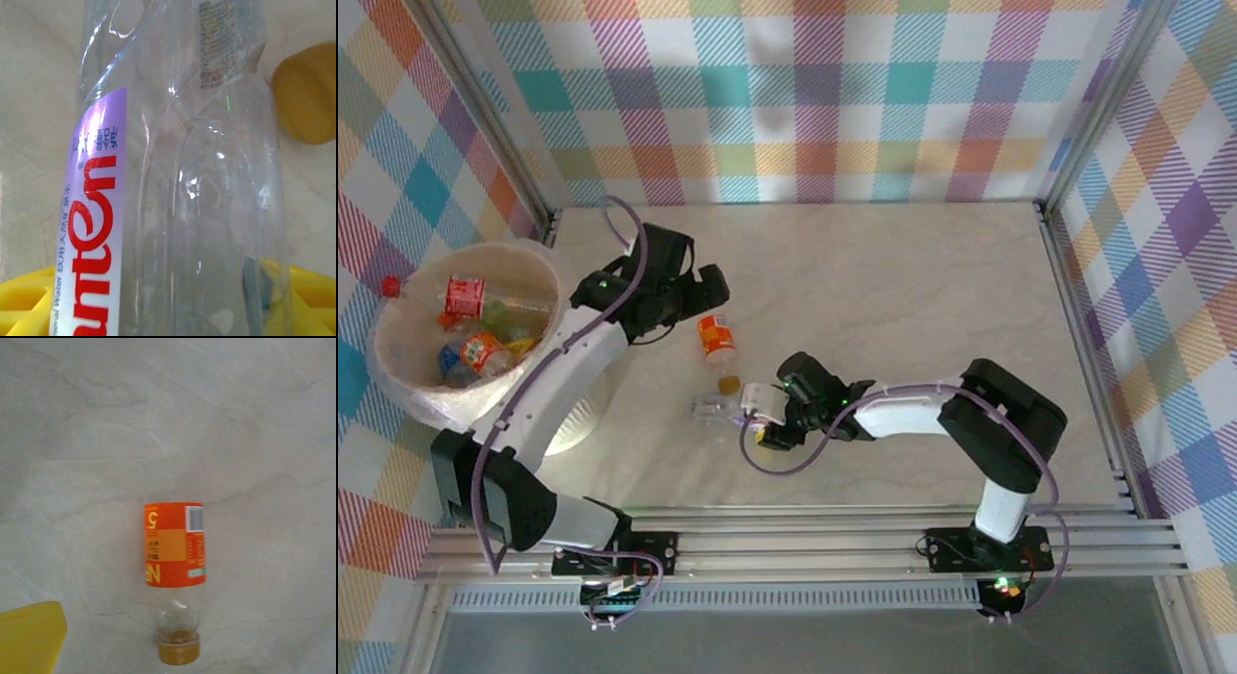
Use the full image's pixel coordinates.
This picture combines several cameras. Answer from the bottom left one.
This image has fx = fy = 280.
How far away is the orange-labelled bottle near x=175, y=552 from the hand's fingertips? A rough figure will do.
155 mm.
